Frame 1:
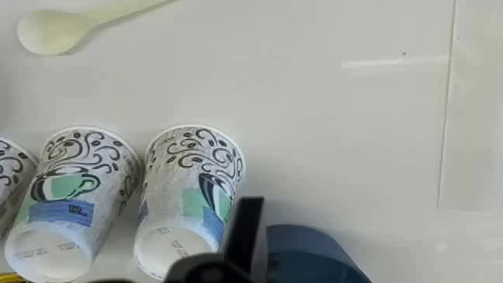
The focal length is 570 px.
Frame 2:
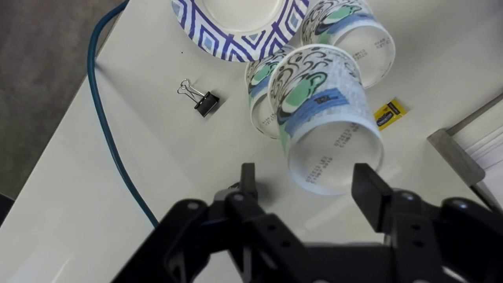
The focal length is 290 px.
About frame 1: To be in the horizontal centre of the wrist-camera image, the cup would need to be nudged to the right.
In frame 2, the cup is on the right.
